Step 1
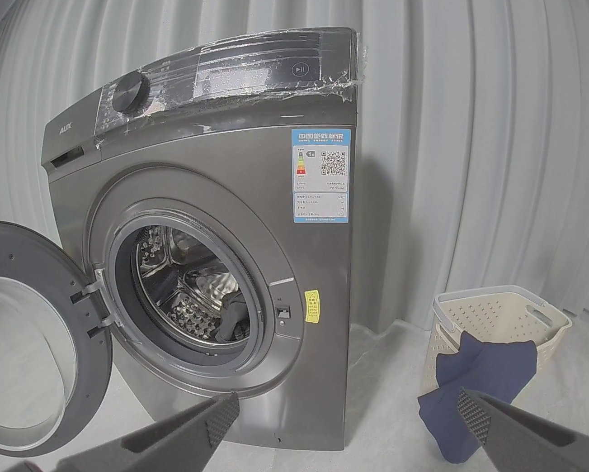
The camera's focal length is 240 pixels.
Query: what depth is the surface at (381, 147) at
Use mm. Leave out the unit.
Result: 733
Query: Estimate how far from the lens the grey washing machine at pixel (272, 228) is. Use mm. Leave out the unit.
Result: 302
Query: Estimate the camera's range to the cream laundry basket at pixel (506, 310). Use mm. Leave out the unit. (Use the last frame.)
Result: 550
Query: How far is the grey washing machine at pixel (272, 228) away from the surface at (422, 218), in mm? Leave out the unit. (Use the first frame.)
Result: 721
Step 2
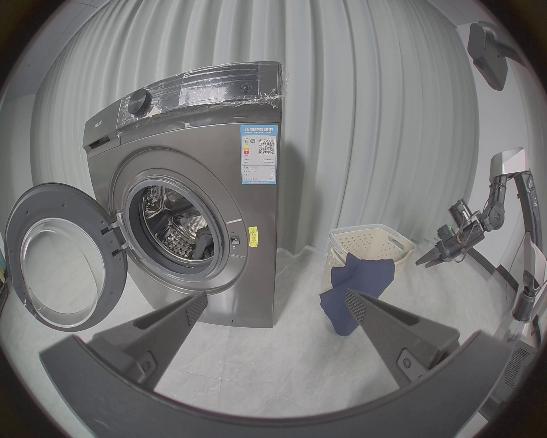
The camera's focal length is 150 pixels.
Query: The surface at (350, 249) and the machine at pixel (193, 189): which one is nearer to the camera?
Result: machine at pixel (193, 189)
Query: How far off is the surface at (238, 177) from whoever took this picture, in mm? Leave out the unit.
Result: 275
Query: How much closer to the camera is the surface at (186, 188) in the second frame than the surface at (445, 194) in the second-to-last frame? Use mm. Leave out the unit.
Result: 436
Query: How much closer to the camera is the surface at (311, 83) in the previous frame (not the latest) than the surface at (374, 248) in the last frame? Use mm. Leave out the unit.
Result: 491
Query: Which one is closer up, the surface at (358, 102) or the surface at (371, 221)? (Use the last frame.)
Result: surface at (358, 102)
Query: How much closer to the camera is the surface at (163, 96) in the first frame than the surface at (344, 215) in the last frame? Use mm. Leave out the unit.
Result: 677
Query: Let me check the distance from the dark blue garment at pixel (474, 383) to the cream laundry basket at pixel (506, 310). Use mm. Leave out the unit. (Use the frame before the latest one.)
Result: 423
